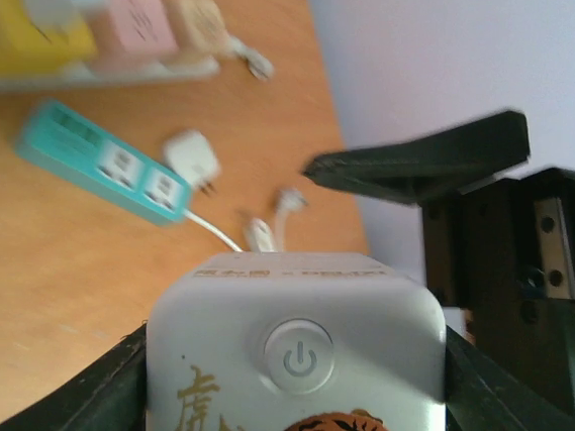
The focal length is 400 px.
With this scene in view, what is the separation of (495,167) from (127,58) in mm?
320

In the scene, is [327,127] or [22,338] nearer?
[22,338]

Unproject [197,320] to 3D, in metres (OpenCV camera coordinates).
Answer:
(-0.016, 0.018, 0.070)

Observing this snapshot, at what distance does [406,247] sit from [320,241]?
24.0 cm

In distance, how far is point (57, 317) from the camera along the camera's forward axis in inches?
13.36

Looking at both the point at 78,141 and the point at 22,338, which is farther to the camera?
the point at 78,141

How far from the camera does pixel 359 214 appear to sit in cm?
79.3

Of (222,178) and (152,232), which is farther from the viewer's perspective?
(222,178)

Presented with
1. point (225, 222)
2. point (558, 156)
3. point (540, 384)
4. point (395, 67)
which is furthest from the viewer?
point (395, 67)

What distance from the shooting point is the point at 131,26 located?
33.6 cm

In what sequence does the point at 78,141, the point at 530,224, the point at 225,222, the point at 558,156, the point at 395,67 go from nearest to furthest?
the point at 530,224
the point at 78,141
the point at 225,222
the point at 558,156
the point at 395,67

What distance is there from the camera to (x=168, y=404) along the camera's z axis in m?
0.069

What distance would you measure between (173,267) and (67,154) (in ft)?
0.528

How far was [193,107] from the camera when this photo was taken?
1.621 ft

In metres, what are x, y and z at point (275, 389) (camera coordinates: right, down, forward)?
(-0.002, 0.030, 0.069)

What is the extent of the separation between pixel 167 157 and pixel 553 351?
1.286 ft

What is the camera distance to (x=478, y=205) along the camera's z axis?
0.579 ft

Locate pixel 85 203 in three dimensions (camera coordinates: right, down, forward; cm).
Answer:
(-19.0, -1.1, 37.2)

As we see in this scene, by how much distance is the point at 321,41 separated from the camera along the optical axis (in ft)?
2.705

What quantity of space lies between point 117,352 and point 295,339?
36mm

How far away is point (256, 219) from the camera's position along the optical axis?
21.77 inches

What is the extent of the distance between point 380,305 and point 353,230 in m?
0.701

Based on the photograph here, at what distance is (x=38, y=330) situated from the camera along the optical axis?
0.328 m
